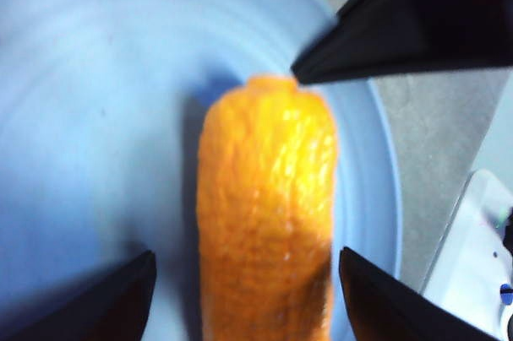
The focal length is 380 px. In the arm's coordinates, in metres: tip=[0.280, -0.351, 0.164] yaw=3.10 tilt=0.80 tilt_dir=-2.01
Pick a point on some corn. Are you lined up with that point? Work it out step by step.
Corn: at (264, 235)
Spot straight below the gripper: (252, 259)
Offset right in the picture: about -0.003 m
Offset up in the picture: about 0.005 m
Picture right, in the arm's axes = (cos(yaw), sin(yaw)) = (cos(3.10), sin(3.10)) = (-0.999, 0.042)
Picture up, in the arm's axes = (-sin(yaw), cos(yaw)) = (-0.042, -0.999)
Move = offset right * picture right + offset up * picture up = -0.003 * (-0.999, 0.042) + 0.005 * (-0.042, -0.999) = (0.003, -0.005) m
Goal = tip + move = (0.280, -0.351) + (0.003, -0.005) = (0.283, -0.356) m
Distance to move = sqrt(0.003^2 + (-0.005)^2) = 0.006 m
Lined up (within 0.02 m)? 0.006 < 0.02, so yes
